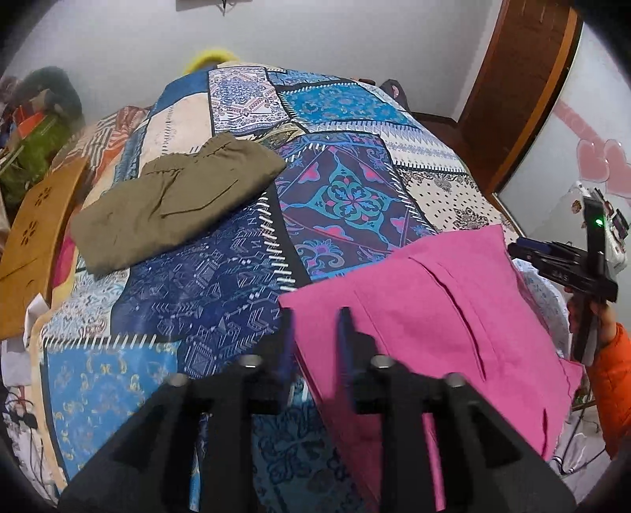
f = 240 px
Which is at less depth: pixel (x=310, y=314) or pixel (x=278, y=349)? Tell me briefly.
That's pixel (x=278, y=349).
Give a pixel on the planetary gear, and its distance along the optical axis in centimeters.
I don't see any planetary gear in this image.
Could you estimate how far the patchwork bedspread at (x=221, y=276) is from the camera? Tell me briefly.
Its depth is about 19.9 cm.
